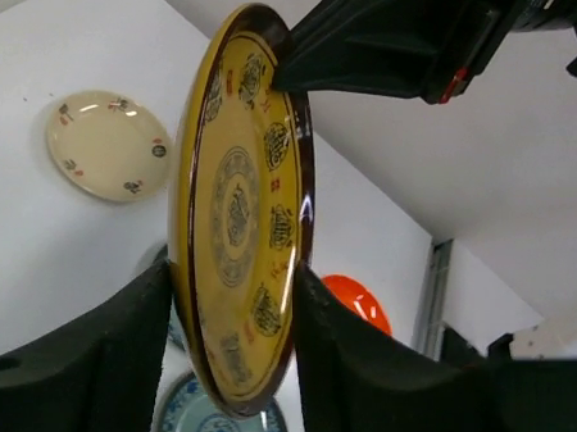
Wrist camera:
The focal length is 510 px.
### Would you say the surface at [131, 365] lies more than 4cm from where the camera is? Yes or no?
yes

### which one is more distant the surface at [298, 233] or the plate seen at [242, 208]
the surface at [298, 233]

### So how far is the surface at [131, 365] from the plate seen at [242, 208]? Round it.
approximately 12cm

